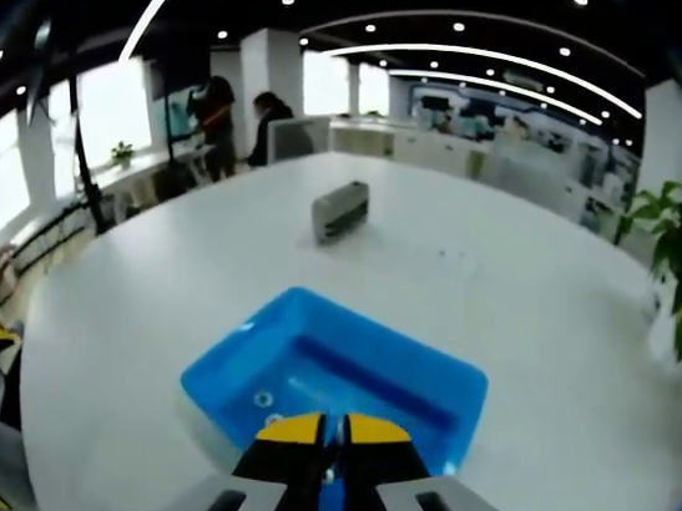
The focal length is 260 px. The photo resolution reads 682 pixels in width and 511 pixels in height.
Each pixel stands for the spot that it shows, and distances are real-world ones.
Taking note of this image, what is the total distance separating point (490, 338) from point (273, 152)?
1.548 metres

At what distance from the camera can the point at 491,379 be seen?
0.190 meters

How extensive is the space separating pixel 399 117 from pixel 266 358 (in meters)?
6.167

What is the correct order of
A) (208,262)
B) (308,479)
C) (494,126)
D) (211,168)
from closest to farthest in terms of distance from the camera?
1. (308,479)
2. (208,262)
3. (211,168)
4. (494,126)

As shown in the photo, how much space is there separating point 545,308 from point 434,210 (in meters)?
0.313

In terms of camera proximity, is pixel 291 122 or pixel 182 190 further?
pixel 182 190

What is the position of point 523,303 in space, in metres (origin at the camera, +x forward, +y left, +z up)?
(0.279, -0.236, -0.055)

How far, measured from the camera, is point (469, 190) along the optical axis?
2.281ft

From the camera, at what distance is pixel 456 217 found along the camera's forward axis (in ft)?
1.636

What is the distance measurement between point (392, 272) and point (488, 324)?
0.136m

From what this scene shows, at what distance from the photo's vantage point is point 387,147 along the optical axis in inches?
136.20

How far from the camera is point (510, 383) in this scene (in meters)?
0.184

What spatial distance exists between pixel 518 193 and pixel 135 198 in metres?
3.357

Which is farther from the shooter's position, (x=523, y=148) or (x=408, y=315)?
(x=523, y=148)

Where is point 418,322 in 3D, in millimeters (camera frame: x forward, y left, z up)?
(255, -79, -67)

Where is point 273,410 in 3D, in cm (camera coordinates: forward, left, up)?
(16.8, 5.0, -11.5)

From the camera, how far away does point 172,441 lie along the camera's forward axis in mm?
132

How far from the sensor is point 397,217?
479 mm

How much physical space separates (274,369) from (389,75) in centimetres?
637.5

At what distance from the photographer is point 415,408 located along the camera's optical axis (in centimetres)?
17.0

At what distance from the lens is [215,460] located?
0.128m

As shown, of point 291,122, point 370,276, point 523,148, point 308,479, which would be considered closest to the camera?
point 308,479

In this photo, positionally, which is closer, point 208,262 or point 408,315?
point 408,315
